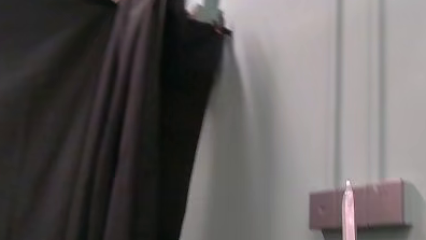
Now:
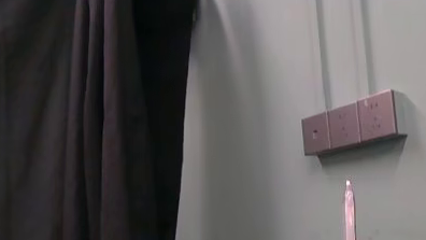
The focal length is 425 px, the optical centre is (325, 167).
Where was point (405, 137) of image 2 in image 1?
[410, 226]
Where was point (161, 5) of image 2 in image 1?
[186, 63]
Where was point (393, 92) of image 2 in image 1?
[403, 182]
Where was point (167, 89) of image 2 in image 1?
[180, 142]
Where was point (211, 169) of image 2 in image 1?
[212, 225]
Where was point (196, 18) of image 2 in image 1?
[217, 76]
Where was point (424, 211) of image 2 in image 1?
out of view
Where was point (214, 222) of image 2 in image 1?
out of view
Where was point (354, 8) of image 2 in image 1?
[372, 94]
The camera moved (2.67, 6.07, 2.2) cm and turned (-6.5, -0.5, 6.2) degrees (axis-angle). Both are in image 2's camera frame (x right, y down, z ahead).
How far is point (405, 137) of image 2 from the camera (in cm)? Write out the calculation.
Same point in image 1: (410, 226)
Lens distortion: small
Without the rotation = (410, 226) rotated by (6.5, 0.5, -6.2) degrees = (416, 168)
Disparity in y = 168 − 137 = 31 px
Pixels from centre = 168 − 167 = 1 px
Depth = (focal length × move down − pixels from centre × move ahead) ÷ disparity = (425 × 6.07 − 1 × 2.2) ÷ 31 = (2579.75 − 2.2) ÷ 31 = 2577.55 ÷ 31 = 83.1 cm
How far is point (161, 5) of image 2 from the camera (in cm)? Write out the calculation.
Same point in image 1: (186, 63)
Lens distortion: small
Without the rotation = (186, 63) rotated by (6.5, 0.5, -6.2) degrees = (172, 27)
Disparity in y = 27 − 5 = 22 px
Pixels from centre = 27 − 167 = -140 px
Depth = (focal length × move down − pixels from centre × move ahead) ÷ disparity = (425 × 6.07 − (-140) × 2.2) ÷ 22 = (2579.75 − (-308)) ÷ 22 = 2887.75 ÷ 22 = 131.3 cm
